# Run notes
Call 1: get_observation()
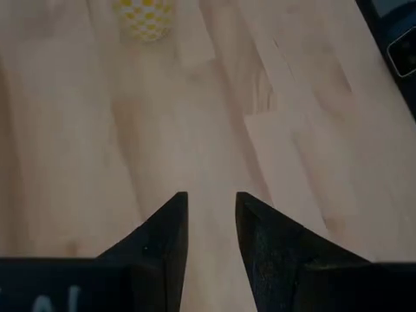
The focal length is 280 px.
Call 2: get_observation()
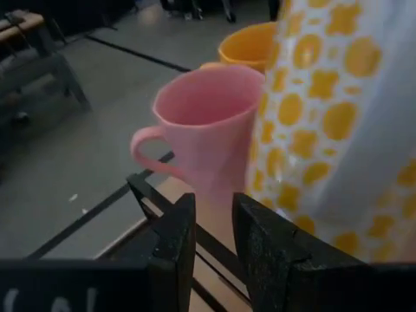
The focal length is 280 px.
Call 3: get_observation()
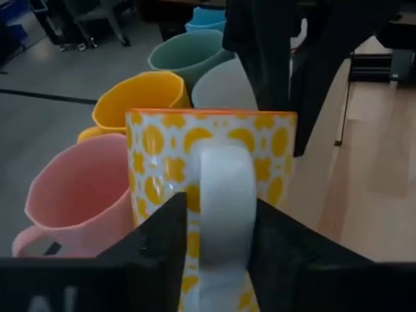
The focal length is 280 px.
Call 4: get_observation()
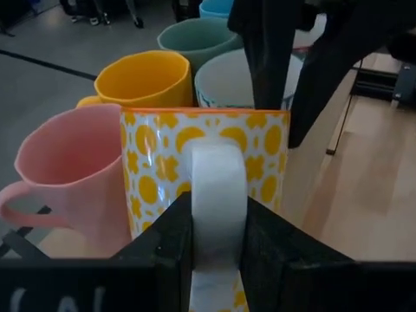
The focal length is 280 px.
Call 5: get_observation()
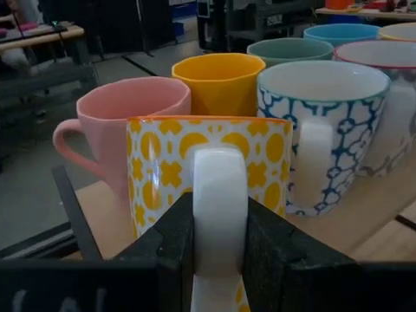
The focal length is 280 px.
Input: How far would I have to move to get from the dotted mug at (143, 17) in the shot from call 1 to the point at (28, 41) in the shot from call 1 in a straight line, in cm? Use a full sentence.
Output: The distance from the dotted mug at (143, 17) in the shot from call 1 to the point at (28, 41) in the shot from call 1 is 16.0 cm.
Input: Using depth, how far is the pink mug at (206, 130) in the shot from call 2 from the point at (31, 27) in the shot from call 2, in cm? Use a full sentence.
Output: The distance separating the pink mug at (206, 130) in the shot from call 2 and the point at (31, 27) in the shot from call 2 is roughly 254.3 cm.
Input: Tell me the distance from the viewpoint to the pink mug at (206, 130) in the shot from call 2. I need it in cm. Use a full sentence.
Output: The pink mug at (206, 130) in the shot from call 2 sits 18.7 cm from the camera.
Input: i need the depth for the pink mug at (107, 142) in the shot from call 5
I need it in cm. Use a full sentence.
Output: The pink mug at (107, 142) in the shot from call 5 sits 18.9 cm from the camera.
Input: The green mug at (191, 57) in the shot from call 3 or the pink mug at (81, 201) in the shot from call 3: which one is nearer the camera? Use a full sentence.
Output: The nearer to the camera, of the green mug at (191, 57) in the shot from call 3 and the pink mug at (81, 201) in the shot from call 3, is the pink mug.
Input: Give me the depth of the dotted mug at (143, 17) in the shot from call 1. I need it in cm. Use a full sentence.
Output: In camera coordinates, the dotted mug at (143, 17) in the shot from call 1 has a depth of 27.2 cm.
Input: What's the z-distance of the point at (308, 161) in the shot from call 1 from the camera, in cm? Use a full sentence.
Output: The depth of the point at (308, 161) in the shot from call 1 is 32.4 cm.
